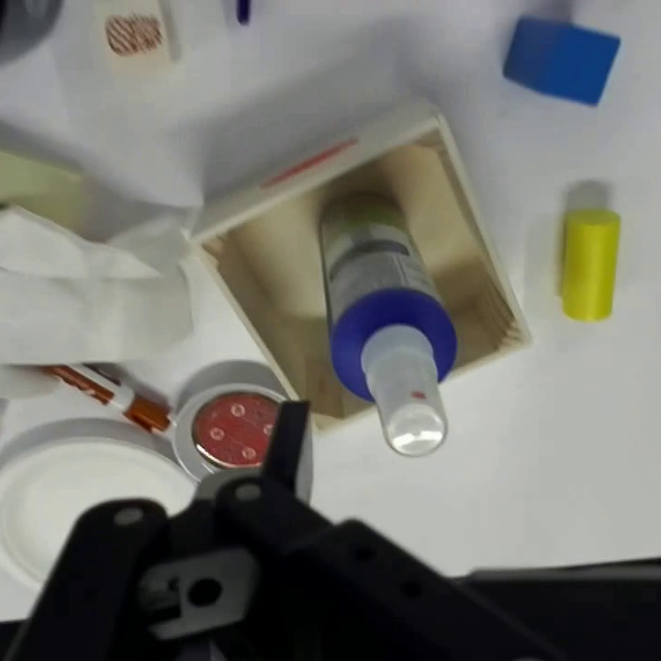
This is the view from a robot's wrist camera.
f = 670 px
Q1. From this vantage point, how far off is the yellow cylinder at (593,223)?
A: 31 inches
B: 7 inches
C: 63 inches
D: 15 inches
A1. D: 15 inches

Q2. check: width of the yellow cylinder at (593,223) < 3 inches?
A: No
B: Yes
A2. B: Yes

